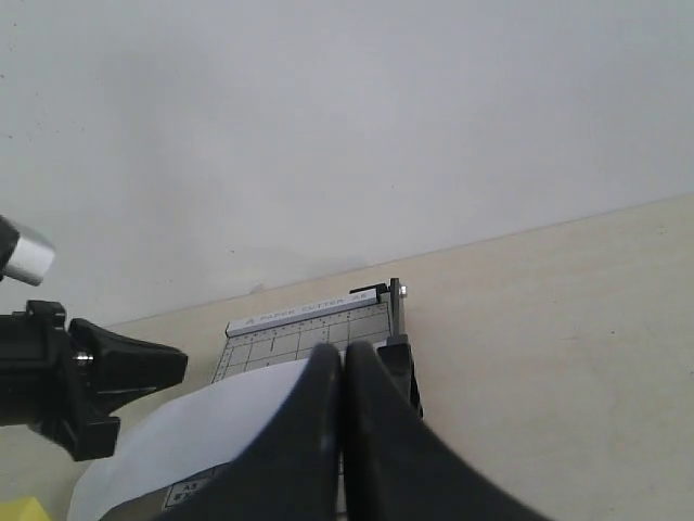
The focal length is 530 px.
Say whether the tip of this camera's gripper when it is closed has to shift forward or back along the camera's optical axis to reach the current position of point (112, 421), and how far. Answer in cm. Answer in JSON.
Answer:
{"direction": "forward", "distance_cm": 15.1}

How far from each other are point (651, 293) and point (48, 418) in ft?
1.586

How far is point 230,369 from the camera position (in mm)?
514

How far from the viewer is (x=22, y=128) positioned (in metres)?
0.636

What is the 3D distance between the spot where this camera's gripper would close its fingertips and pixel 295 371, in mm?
362

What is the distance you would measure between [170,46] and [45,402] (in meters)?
0.420

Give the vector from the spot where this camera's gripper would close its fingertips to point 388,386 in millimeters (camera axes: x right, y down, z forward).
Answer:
(8, -5, -25)

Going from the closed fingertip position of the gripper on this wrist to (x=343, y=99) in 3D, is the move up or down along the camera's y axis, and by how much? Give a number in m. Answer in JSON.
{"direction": "up", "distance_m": 0.187}

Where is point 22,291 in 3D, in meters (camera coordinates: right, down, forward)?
(-0.446, 0.074, 0.745)

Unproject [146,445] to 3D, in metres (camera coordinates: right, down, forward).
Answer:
(-0.162, 0.169, 0.439)

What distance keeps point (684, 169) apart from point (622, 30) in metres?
0.182

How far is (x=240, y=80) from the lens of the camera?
23.44 inches

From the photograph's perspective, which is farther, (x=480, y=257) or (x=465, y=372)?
(x=480, y=257)

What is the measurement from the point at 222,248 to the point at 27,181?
249 millimetres

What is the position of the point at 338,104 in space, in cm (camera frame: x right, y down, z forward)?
(-0.8, -15.0, 60.1)

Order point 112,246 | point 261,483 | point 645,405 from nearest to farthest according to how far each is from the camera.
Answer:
point 261,483 → point 645,405 → point 112,246

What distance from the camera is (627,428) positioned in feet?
1.222

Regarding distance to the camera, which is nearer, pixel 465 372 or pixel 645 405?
pixel 645 405

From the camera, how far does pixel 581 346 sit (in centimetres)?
45.6

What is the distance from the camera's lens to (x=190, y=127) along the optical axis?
62.4cm

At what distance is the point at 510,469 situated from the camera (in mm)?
371

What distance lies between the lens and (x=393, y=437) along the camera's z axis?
7.9 cm

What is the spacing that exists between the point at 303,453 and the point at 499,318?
0.477 metres

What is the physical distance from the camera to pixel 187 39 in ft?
1.898

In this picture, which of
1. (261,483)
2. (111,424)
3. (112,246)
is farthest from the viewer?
(112,246)

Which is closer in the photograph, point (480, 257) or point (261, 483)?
point (261, 483)

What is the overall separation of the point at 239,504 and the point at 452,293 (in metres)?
0.540
